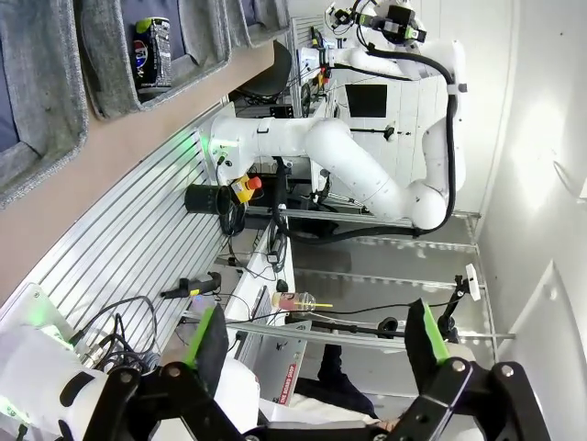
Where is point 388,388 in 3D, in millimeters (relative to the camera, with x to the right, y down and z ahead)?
(777, 1374, 2498)

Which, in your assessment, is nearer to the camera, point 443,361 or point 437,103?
point 443,361

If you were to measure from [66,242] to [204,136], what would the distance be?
52.3 cm

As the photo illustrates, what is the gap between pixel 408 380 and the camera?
250.9 cm

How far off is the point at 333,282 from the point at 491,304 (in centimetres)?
167.8

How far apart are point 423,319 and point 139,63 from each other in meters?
0.47

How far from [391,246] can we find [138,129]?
11.511 ft

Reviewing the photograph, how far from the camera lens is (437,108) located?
3.15 m

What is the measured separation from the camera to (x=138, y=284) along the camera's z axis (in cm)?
68.7

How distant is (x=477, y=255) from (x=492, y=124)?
1.45 m

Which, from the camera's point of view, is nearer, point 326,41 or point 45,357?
point 45,357

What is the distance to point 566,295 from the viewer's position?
5.339 feet

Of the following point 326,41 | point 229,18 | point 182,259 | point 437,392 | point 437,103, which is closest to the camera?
point 437,392

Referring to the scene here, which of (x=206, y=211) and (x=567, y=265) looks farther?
(x=567, y=265)

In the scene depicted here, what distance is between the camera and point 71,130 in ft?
0.89

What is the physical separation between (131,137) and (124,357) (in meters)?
0.46

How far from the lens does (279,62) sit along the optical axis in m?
1.56

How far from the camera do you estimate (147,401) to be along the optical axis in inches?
3.32

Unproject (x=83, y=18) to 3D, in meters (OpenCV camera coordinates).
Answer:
(-0.249, -0.241, 0.276)

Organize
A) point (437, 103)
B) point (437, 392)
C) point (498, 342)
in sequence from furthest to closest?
1. point (437, 103)
2. point (498, 342)
3. point (437, 392)

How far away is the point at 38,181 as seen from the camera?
0.22m

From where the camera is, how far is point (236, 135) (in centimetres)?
91.7

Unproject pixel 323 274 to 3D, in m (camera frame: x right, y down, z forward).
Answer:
(0.290, 0.528, 3.522)
